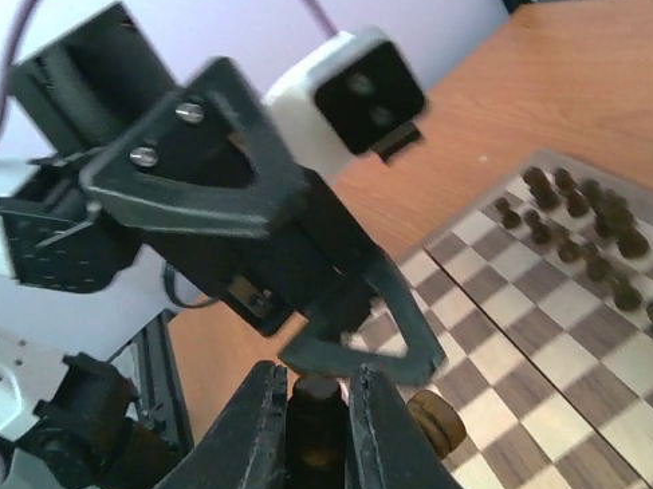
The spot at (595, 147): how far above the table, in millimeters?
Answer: ~0mm
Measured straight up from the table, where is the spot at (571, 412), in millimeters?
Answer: ~25mm
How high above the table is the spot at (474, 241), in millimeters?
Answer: ~25mm
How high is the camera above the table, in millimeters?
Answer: ~315mm
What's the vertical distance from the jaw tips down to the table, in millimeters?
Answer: ~250mm
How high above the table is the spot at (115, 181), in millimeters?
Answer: ~284mm
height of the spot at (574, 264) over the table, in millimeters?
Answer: ~25mm
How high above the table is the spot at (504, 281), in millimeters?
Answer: ~25mm
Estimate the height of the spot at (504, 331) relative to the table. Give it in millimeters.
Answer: ~25mm
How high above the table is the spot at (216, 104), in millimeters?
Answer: ~281mm
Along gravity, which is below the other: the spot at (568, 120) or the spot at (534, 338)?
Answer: the spot at (568, 120)
